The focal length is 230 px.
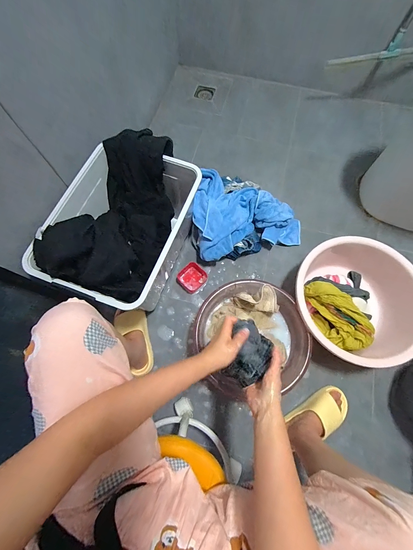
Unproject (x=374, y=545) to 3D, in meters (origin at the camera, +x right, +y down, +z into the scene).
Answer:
(0.203, 0.327, 0.283)

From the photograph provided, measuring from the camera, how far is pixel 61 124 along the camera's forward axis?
0.580 meters

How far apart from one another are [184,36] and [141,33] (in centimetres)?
28.7

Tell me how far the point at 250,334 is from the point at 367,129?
1.113 meters

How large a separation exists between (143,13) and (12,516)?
48.68 inches

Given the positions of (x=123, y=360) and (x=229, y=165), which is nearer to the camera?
(x=123, y=360)

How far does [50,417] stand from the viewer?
336 mm

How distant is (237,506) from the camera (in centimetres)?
40.1

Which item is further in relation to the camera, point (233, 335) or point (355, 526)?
point (233, 335)

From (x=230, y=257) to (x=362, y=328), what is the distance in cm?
46.4

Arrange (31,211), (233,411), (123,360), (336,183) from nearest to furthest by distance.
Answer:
(123,360) → (31,211) → (233,411) → (336,183)

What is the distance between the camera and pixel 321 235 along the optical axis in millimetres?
917

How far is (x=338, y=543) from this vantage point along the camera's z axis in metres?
0.302

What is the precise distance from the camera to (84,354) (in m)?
0.344

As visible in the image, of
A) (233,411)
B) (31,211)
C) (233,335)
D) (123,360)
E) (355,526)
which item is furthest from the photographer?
(233,411)

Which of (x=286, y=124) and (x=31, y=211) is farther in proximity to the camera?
(x=286, y=124)

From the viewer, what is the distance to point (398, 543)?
0.888 ft

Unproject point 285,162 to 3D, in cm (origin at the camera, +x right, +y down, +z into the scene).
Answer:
(34.5, -49.5, 102.8)

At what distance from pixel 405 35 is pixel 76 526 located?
1.607 metres

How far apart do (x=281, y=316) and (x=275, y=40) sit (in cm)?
116.2

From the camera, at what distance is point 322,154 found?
102.8 cm

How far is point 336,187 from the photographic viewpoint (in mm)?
982

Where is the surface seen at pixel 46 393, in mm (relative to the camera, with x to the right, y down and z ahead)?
(-230, 171, 335)
